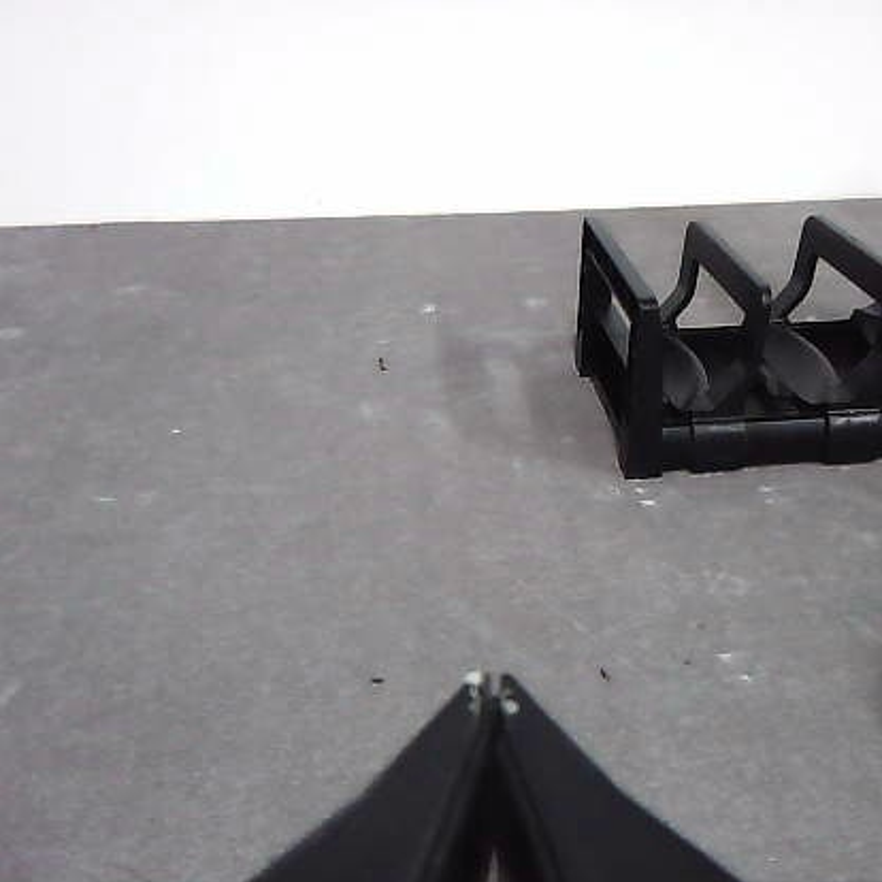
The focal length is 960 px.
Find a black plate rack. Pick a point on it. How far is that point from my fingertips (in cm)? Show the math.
Where the fingertips would meet: pixel (498, 745), depth ≈ 12.3 cm
Black plate rack: pixel (770, 388), depth ≈ 45.7 cm
Forward = object depth − fingertip depth = 45.7 − 12.3 = 33.4 cm
Right of the fingertips ≈ 13.1 cm
Down from the fingertips ≈ -8.8 cm
Straight-line distance = √(forward² + right² + down²) = √(33.4² + 13.1² + (-8.8)²) = 36.9 cm
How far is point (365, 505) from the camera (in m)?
0.396
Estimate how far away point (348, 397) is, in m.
0.481
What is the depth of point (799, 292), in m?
0.480
